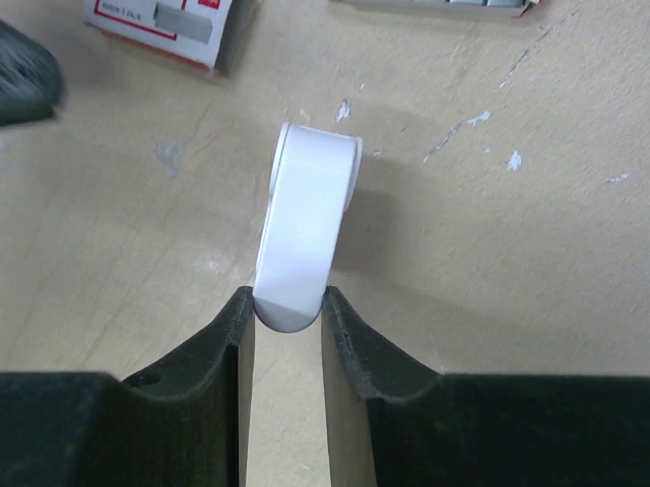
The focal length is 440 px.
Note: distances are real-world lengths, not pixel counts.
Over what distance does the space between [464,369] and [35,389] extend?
0.186 m

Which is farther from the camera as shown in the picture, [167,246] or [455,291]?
[167,246]

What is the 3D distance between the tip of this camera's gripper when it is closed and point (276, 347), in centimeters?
6.9

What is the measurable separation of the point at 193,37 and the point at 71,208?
0.111 m

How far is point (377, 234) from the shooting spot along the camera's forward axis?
7.59 inches

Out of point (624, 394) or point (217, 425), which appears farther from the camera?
point (217, 425)

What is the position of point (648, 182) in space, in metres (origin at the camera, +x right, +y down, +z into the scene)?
(0.119, -0.023, 0.171)

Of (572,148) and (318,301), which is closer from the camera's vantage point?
(318,301)

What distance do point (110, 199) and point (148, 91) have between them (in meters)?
0.057

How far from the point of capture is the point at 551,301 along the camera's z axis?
0.183 metres

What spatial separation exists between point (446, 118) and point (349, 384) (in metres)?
0.138

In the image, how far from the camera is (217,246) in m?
0.208

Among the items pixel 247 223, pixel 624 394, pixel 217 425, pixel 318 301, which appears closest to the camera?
pixel 624 394

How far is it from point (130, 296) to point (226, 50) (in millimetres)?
130

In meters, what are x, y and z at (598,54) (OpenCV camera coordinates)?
(0.100, -0.069, 0.169)

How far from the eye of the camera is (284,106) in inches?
7.60

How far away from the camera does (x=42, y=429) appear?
0.030 meters

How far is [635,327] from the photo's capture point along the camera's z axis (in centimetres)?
17.8

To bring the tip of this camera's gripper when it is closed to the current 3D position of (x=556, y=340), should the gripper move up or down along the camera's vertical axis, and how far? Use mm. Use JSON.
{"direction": "down", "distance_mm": 22}

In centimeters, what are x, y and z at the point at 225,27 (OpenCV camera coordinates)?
(-4.1, -8.8, 17.8)

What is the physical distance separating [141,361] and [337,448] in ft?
0.543

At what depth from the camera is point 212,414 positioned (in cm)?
6.4

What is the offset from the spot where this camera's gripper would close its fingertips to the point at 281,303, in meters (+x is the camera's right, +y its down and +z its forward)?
(-0.001, 0.001, -0.015)

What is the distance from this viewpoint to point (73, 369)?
235mm

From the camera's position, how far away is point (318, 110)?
0.191 m

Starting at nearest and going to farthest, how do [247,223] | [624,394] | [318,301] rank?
[624,394] → [318,301] → [247,223]

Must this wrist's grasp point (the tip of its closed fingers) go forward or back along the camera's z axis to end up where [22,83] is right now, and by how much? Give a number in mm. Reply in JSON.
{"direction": "back", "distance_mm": 50}
